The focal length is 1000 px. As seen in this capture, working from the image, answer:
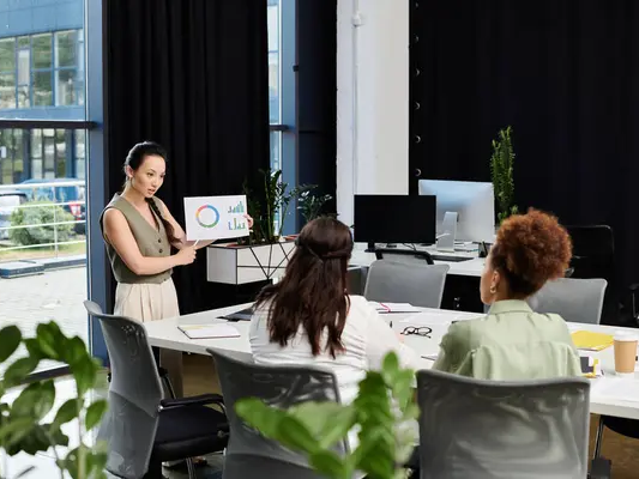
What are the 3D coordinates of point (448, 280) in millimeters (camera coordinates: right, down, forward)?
(811, 259, 6283)

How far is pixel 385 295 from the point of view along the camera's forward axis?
16.5 feet

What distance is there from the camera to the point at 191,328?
4.08m

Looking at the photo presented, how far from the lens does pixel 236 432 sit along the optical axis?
297cm

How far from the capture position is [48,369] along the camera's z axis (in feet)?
13.3

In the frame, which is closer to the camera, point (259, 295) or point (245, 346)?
point (259, 295)

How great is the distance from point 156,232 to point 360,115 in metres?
3.81

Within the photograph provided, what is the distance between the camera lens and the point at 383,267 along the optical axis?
16.7ft

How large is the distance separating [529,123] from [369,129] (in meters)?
1.26

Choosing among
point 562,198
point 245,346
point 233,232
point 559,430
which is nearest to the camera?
point 559,430

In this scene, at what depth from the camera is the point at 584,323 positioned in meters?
4.29

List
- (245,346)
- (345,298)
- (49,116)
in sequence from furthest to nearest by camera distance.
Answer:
(49,116), (245,346), (345,298)

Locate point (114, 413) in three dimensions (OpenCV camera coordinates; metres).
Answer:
(-0.73, 0.62, 3.55)

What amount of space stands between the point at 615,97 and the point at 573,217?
954mm

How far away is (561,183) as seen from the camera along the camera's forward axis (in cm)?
772

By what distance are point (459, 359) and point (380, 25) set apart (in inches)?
222

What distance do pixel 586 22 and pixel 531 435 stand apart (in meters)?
5.67

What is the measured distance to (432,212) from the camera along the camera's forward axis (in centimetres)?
646

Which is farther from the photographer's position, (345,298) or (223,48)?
(223,48)

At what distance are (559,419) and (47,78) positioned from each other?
4697 mm

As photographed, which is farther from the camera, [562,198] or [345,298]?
[562,198]

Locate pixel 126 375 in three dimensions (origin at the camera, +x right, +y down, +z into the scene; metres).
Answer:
(-0.68, 0.48, 3.52)

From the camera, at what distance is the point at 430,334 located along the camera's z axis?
3.96m
